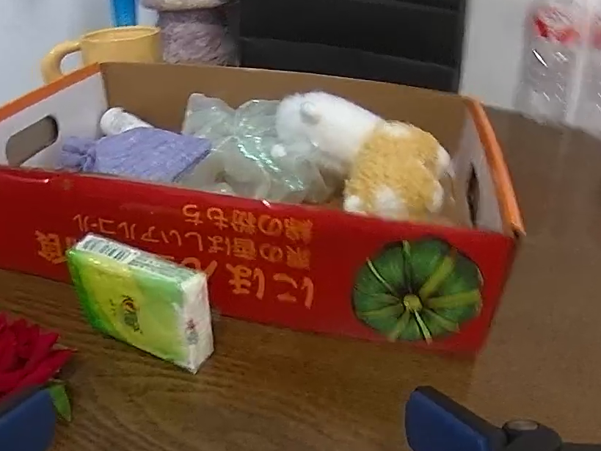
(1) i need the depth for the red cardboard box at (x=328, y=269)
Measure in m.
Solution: approx. 0.242 meters
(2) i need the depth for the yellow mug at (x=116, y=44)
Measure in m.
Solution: approx. 0.554 meters
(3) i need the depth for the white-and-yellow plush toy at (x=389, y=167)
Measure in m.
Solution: approx. 0.305 meters
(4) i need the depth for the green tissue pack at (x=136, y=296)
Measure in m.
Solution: approx. 0.232 meters
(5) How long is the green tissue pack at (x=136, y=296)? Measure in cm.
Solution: approx. 7.2 centimeters
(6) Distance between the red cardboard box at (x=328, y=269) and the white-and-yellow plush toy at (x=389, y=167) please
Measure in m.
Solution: approx. 0.098 meters
